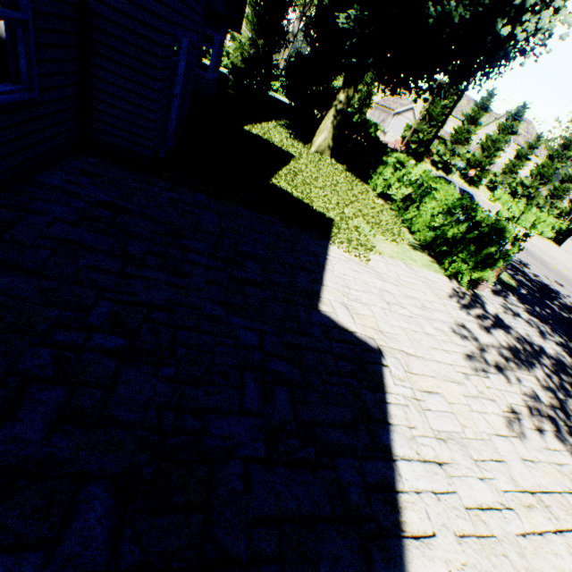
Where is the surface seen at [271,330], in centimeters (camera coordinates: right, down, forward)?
(-19, 56, 359)

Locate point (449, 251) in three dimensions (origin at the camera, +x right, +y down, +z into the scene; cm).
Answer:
(447, -94, 783)

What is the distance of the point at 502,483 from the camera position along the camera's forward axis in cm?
319

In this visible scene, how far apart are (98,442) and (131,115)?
547 centimetres

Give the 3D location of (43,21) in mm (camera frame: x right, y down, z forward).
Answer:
(-3039, -3319, 3582)

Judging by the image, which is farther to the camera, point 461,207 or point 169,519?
point 461,207

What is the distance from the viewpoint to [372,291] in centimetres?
546

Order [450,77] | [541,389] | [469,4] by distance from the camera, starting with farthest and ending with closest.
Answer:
1. [450,77]
2. [469,4]
3. [541,389]

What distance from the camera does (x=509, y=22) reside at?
32.4 ft

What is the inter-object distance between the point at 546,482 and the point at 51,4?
28.1 feet

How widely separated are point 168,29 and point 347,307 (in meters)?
5.40

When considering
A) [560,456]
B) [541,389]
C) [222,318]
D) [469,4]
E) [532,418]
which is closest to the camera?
[222,318]

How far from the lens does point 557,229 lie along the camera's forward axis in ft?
96.2

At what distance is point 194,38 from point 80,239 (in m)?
6.33

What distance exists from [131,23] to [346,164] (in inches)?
504

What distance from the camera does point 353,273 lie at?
5727mm

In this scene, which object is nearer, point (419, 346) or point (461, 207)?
point (419, 346)

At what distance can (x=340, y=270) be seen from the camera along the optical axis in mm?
5613

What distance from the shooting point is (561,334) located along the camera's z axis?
7.82m

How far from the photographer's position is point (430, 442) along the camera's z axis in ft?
10.6

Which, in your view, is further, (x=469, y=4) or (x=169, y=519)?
(x=469, y=4)

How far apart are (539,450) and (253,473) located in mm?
4080

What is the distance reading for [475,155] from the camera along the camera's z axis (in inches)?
1655
